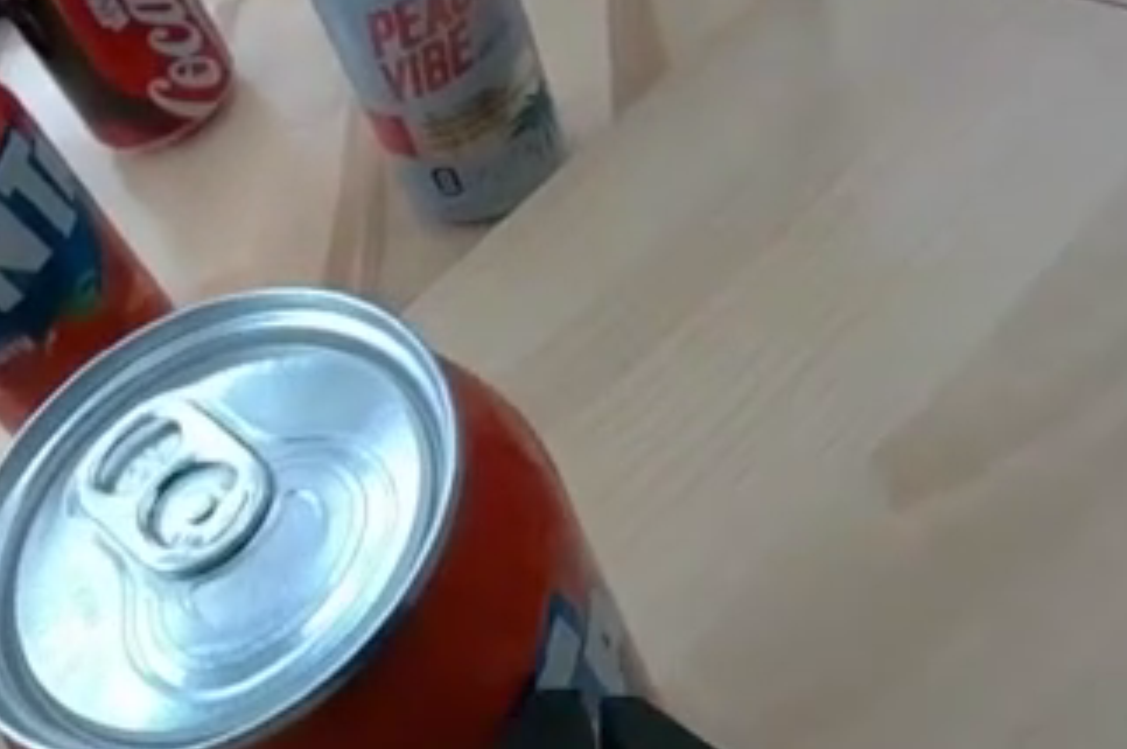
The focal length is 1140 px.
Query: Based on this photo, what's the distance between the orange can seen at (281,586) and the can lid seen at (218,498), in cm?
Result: 1.2 cm
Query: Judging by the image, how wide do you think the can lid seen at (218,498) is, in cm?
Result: 5.7 cm
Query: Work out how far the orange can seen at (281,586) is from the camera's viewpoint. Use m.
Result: 0.111 m
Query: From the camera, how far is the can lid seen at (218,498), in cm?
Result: 11.5 cm
